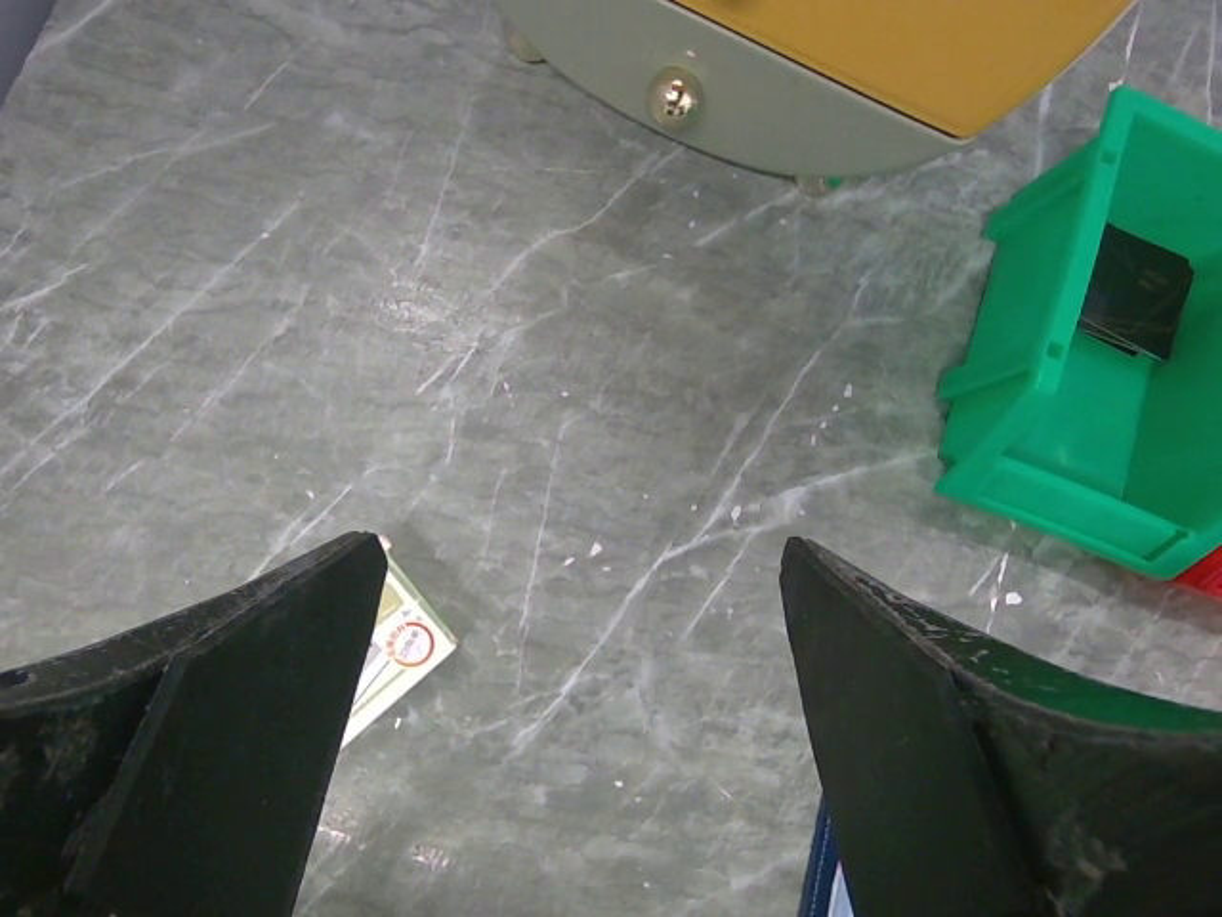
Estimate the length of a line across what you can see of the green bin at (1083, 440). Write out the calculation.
True span: about 17.2 cm
Edges: (1078, 151), (1078, 543)
Apparent span = 543 - 151 = 392 px
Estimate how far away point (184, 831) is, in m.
0.083
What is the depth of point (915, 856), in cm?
9.4
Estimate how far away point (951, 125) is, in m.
0.274
